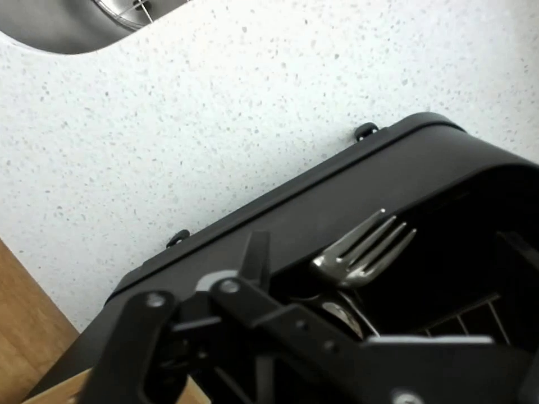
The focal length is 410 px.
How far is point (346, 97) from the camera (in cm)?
34.6
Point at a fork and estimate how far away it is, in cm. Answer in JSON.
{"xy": [352, 261], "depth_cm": 17.9}
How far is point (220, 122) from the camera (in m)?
0.351
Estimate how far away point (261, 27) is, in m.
0.326
